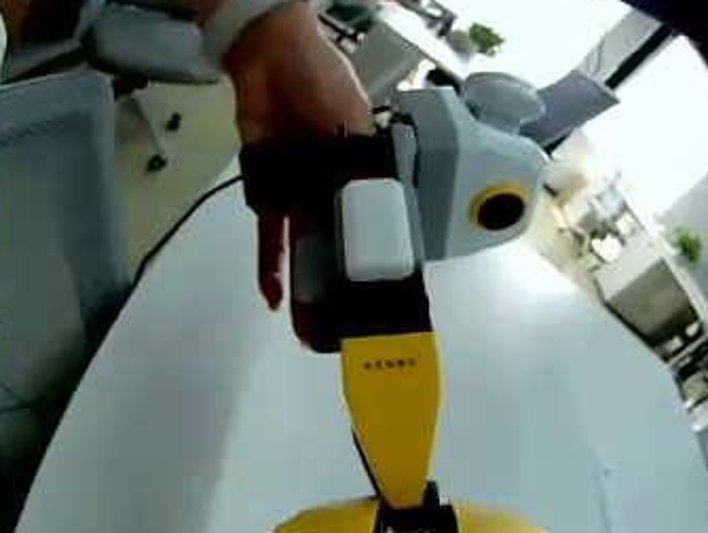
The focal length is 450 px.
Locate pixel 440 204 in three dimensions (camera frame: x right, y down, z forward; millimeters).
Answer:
(38, -27, 193)

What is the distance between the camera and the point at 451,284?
1.902ft

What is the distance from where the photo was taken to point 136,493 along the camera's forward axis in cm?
21.7

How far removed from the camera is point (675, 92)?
3680 millimetres

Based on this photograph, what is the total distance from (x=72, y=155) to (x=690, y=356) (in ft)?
15.168

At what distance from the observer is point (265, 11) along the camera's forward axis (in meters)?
0.201

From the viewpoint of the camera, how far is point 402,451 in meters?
0.111

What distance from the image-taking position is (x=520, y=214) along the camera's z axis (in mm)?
203

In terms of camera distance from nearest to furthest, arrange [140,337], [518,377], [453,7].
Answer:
[140,337] < [518,377] < [453,7]

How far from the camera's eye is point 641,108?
391.1cm

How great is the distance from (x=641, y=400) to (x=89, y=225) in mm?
951

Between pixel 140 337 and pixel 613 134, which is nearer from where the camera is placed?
pixel 140 337

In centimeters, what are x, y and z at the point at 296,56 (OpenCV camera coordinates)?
(-2.9, -10.0, 19.7)

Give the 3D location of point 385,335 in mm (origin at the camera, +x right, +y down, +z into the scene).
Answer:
(9, 19, 124)

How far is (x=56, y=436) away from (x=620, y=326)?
1111 mm

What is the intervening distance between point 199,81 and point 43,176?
1262 millimetres

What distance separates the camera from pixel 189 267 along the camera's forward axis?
1.154 ft

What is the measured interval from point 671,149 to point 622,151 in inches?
24.95

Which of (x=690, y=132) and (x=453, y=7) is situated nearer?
(x=453, y=7)

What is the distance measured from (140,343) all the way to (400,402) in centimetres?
23.4

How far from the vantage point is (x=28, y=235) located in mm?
215

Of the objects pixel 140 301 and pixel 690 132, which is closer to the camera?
pixel 140 301

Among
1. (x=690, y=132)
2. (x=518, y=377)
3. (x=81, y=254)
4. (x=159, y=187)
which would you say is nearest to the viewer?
(x=81, y=254)
